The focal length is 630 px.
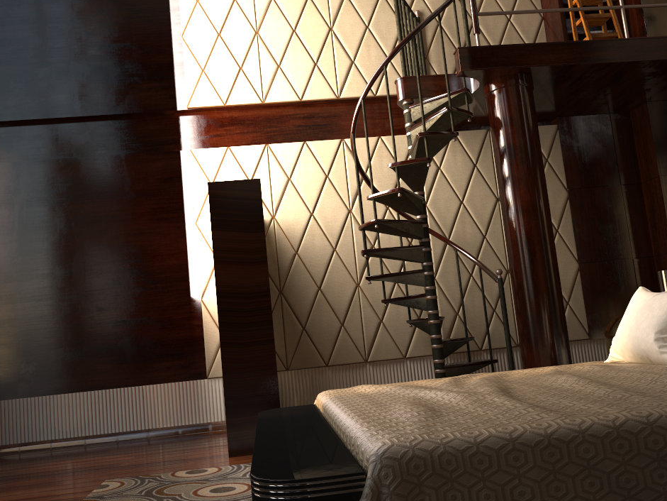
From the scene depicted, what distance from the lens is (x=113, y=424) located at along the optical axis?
179 inches

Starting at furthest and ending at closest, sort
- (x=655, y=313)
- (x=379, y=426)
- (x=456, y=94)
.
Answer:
(x=456, y=94) → (x=655, y=313) → (x=379, y=426)

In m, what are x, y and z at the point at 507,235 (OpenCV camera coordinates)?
(1.16, -0.10, 4.21)

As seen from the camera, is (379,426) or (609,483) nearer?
(609,483)

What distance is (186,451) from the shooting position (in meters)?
3.76

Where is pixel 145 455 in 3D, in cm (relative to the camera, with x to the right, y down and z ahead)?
(-113, 124, 375)

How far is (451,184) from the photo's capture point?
507 centimetres

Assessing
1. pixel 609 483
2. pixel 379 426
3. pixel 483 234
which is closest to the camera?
pixel 609 483

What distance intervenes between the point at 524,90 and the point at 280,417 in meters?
2.94

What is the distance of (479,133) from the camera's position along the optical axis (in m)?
5.15

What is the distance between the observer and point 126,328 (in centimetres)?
467

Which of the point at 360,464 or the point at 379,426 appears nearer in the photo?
the point at 360,464

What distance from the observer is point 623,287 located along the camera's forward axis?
16.7 feet

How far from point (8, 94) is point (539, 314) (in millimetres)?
4224

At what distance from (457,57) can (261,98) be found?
1644mm

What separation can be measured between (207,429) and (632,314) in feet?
10.4

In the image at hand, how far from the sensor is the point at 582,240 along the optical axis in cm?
510

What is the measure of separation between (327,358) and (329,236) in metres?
0.93

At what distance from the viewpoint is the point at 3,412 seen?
4.48m

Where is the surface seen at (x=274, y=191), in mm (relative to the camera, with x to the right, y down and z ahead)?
(-459, -456, 4902)

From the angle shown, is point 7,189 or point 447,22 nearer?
point 7,189

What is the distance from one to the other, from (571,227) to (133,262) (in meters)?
3.47

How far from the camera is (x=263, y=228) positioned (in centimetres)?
363
